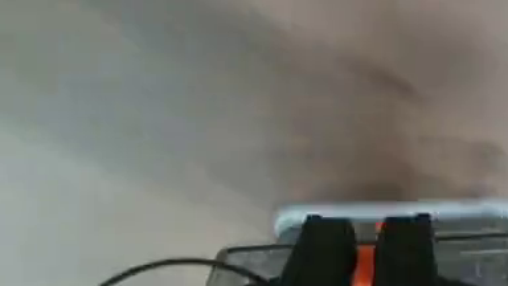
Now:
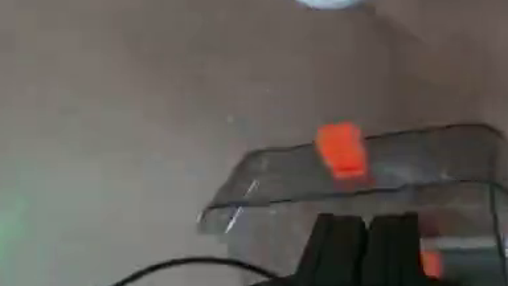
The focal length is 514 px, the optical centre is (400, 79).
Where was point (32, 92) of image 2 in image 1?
out of view
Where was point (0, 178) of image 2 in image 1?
out of view
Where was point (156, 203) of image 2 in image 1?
[13, 172]
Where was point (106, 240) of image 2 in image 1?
out of view
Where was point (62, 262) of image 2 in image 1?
out of view
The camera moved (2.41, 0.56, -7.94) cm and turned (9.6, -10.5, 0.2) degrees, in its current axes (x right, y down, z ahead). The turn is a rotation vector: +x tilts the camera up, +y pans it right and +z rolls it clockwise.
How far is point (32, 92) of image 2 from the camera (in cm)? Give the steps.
In image 1: out of view, so can't triangulate
Depth ≈ 32.0 cm
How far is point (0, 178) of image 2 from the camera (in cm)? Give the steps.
In image 1: out of view, so can't triangulate
Depth ≈ 36.5 cm
